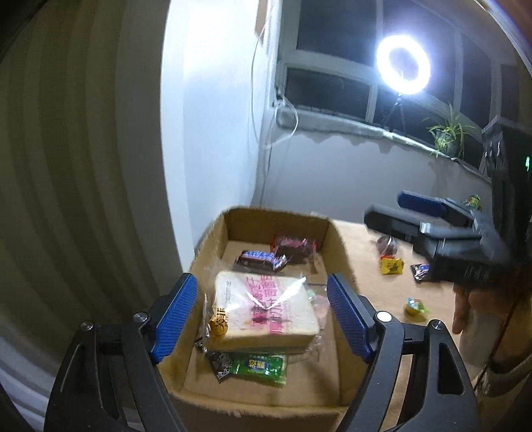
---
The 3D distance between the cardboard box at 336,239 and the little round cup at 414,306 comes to 158 millimeters.
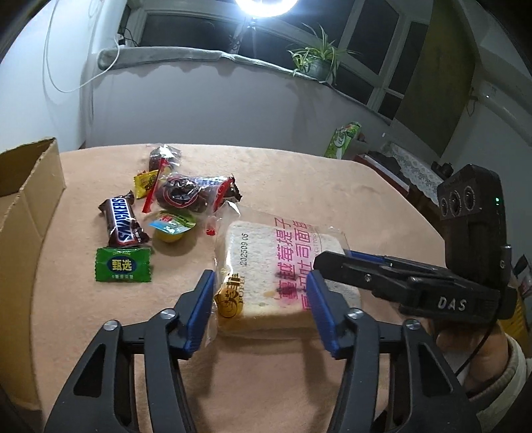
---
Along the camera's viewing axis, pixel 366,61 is 1327 millimeters out.
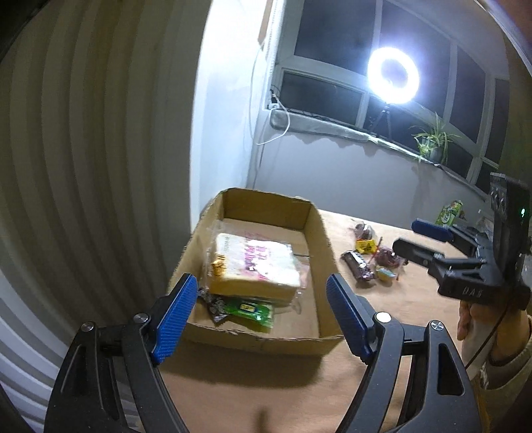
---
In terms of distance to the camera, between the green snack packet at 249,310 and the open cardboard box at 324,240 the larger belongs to the open cardboard box.
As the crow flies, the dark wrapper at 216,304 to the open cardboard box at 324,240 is 166 millimeters.
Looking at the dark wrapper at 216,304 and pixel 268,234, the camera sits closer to the dark wrapper at 216,304.
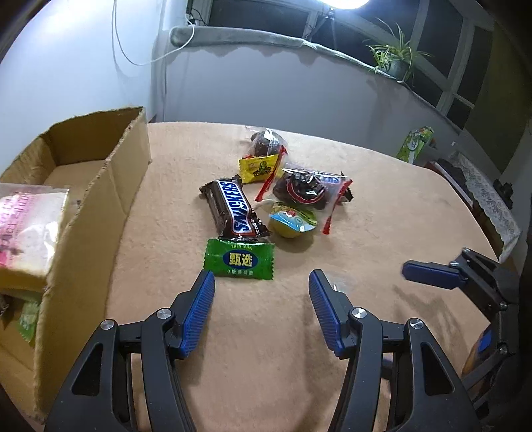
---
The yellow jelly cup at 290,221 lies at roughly 152 millimeters from the camera.
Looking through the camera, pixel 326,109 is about 655 millimeters away.
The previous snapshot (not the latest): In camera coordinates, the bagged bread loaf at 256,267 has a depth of 218 millimeters.
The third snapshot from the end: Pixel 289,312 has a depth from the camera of 108 millimeters.
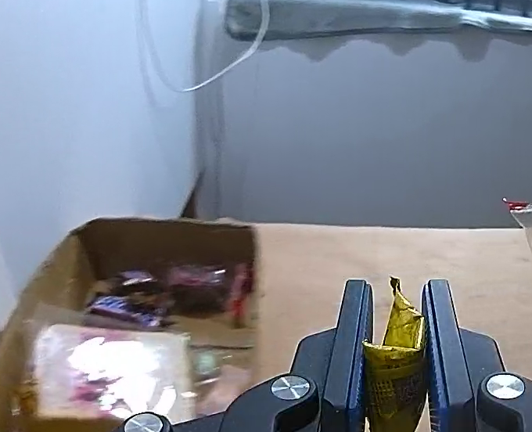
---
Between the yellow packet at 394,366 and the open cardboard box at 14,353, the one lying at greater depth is the open cardboard box.
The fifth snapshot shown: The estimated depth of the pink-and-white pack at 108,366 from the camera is 277 millimeters.
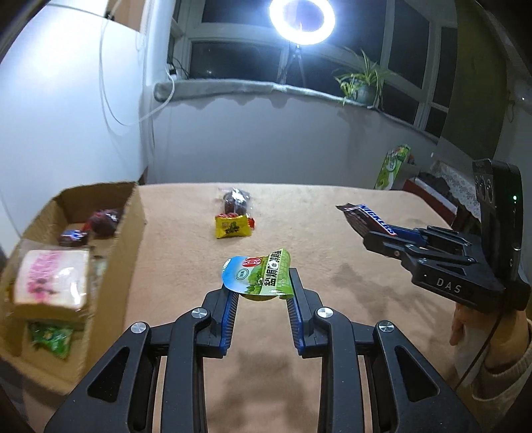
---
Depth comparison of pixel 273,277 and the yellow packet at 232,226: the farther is the yellow packet at 232,226.
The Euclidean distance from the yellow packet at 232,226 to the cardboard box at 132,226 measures 128 millimeters.
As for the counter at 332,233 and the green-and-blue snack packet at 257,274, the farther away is the counter.
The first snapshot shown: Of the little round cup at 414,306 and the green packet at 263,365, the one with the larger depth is the little round cup.
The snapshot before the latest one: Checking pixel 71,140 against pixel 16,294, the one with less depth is pixel 16,294.
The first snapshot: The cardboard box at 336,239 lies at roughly 264 millimeters from the camera.
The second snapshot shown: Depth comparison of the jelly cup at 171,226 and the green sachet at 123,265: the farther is the jelly cup.
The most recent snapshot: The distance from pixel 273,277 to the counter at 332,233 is 231 millimeters.
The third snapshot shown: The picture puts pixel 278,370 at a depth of 165 millimeters.
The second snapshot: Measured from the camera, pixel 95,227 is 142 millimeters away.
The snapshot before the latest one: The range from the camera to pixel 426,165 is 884 millimeters.
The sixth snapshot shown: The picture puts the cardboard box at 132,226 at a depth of 202 millimeters.
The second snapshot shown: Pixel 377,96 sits 1630 millimeters from the camera.
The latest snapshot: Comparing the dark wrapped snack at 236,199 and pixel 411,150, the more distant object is pixel 411,150.
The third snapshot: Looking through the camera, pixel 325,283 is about 235 millimeters away.
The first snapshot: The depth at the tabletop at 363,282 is 274 millimeters.
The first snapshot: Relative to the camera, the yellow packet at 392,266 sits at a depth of 287 millimeters.
